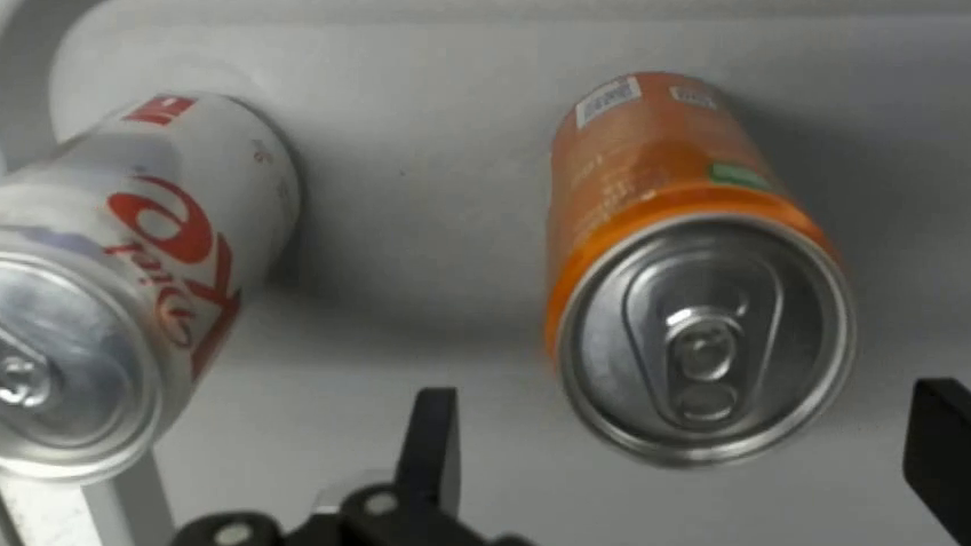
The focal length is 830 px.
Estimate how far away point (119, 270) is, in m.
0.151
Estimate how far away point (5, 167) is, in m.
0.230
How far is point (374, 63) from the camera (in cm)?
22.7
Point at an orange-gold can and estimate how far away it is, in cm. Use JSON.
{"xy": [699, 318], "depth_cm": 14.6}
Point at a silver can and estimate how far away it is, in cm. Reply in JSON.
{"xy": [54, 307], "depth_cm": 14.8}
